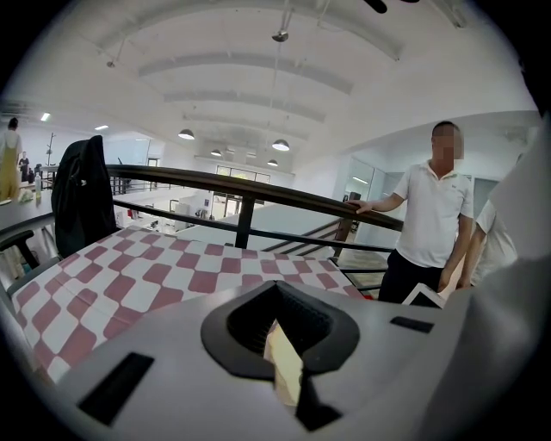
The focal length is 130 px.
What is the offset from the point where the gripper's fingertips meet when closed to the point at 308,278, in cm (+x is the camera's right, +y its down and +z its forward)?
(11.1, 15.5, 31.0)

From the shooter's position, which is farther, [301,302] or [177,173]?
[177,173]

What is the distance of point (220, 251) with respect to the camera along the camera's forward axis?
46.8 cm

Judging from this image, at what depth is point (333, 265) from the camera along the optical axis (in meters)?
0.535

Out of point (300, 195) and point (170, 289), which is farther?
point (300, 195)

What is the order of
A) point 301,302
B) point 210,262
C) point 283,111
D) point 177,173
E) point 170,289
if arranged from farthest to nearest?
1. point 283,111
2. point 177,173
3. point 210,262
4. point 170,289
5. point 301,302

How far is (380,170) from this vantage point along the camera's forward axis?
10.031 feet

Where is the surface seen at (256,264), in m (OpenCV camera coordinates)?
(-0.062, 0.164, 0.444)

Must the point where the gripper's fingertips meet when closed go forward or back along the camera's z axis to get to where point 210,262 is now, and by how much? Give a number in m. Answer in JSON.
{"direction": "forward", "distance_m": 0.283}

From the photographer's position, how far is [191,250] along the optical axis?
16.72 inches

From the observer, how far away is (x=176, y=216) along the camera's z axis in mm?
576

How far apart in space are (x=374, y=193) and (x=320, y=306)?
169.84 inches

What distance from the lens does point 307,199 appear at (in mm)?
582

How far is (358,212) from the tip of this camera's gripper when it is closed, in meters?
0.669

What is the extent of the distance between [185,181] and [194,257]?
13.93 inches

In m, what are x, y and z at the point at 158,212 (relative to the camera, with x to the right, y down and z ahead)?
(-0.624, -0.035, 0.564)

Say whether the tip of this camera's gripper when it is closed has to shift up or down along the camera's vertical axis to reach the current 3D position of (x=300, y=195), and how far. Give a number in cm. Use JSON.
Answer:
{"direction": "up", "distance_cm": 16.2}

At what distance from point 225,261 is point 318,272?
34.5cm

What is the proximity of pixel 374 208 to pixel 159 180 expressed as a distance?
1132 millimetres

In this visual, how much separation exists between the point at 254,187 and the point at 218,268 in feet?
1.157

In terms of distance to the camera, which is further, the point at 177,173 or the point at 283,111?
the point at 283,111

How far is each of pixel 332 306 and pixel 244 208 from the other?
0.554 meters

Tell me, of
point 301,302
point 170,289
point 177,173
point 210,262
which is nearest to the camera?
point 301,302

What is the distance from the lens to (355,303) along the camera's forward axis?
6.0cm

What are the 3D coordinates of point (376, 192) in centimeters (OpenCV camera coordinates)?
(299.0, -77.1, 318.5)

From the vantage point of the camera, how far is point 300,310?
0.071 m

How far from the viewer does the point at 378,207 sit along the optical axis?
60.4cm
